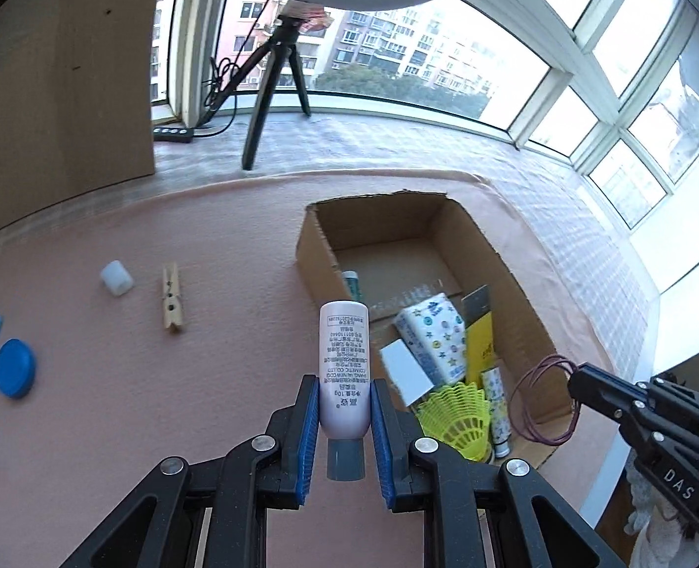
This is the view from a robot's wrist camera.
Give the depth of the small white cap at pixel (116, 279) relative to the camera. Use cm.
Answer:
18.4 centimetres
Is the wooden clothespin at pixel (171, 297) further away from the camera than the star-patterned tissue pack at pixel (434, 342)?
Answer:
nope
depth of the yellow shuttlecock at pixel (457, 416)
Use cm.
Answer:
19.1 centimetres
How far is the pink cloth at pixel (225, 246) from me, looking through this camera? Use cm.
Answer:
24.1 centimetres
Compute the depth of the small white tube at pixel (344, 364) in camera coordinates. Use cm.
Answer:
11.1 centimetres
